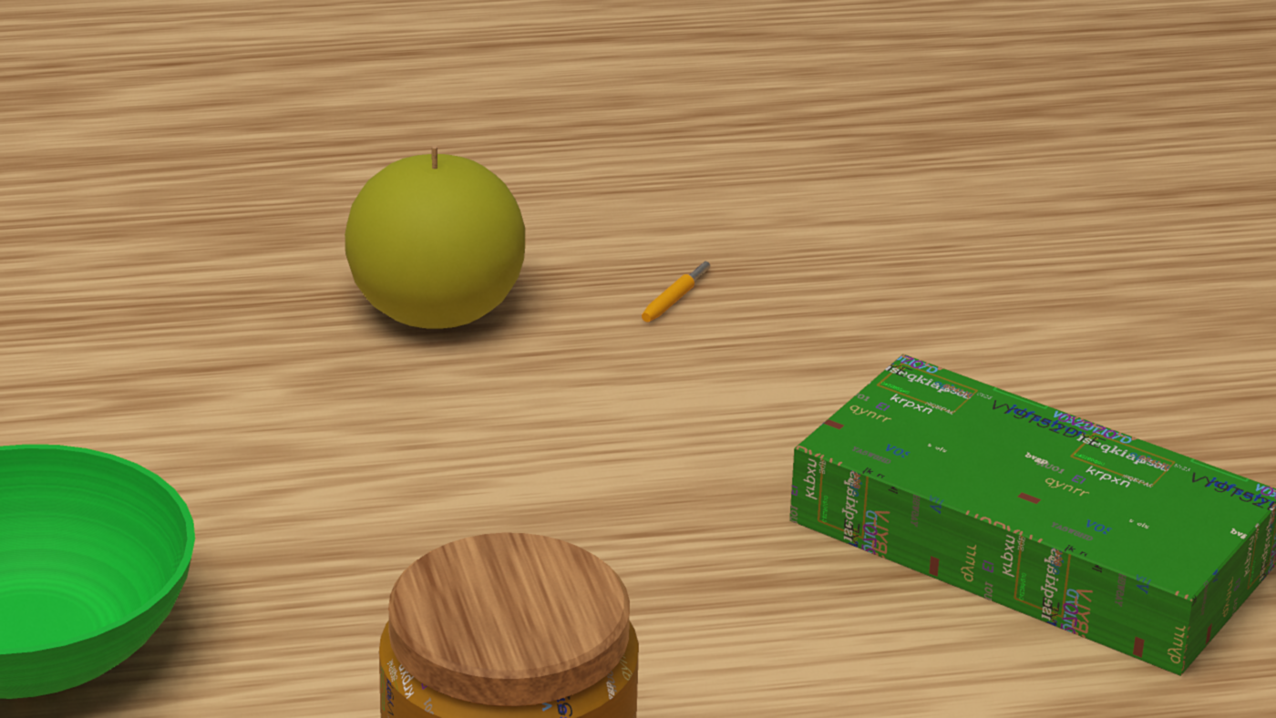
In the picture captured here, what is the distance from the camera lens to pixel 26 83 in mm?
1564

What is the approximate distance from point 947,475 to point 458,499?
0.20 meters

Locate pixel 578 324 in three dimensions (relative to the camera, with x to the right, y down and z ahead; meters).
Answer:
(-0.026, -0.015, 1.383)

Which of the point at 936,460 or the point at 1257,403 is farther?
the point at 1257,403

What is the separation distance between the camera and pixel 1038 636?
1198 mm

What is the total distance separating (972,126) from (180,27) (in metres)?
0.41

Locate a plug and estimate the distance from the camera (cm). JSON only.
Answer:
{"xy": [674, 293], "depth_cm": 139.5}

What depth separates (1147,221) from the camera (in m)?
1.47

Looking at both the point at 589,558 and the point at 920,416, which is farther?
the point at 920,416

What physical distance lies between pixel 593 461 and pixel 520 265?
0.12m

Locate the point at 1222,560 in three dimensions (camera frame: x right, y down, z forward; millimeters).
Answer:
(221, 76, 1180)

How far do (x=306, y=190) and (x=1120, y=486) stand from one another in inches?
17.74

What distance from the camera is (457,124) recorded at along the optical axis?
153.9cm

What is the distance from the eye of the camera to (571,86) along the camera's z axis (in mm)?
1577

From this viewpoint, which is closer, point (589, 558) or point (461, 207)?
point (589, 558)

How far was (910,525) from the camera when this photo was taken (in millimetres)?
1222

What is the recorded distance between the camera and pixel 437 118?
1543mm

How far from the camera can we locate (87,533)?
1.21 meters
